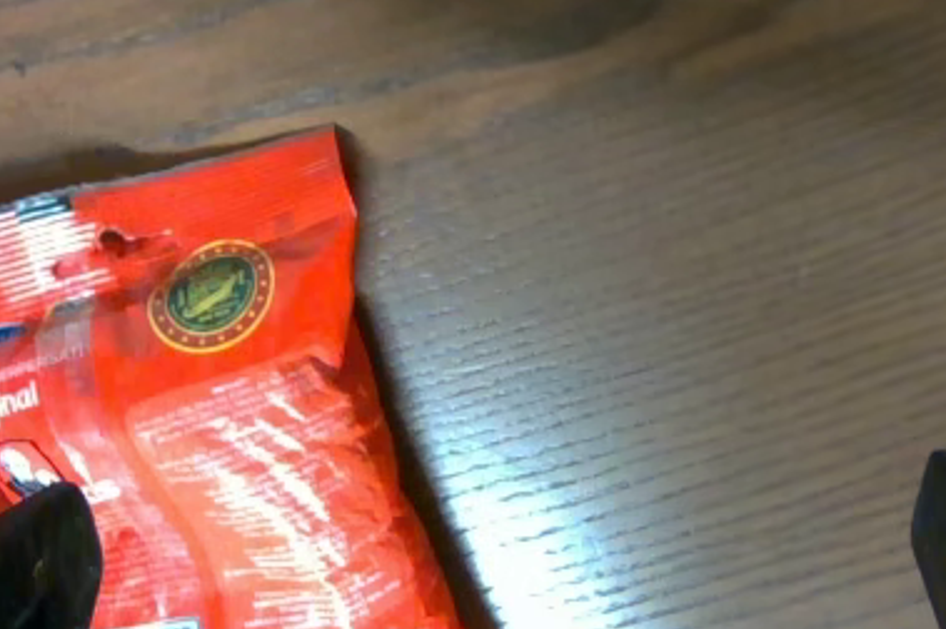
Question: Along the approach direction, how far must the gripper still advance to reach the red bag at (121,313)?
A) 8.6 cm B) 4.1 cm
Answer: A) 8.6 cm

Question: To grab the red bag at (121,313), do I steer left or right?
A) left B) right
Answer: A) left

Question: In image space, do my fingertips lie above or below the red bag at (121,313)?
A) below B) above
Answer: A) below

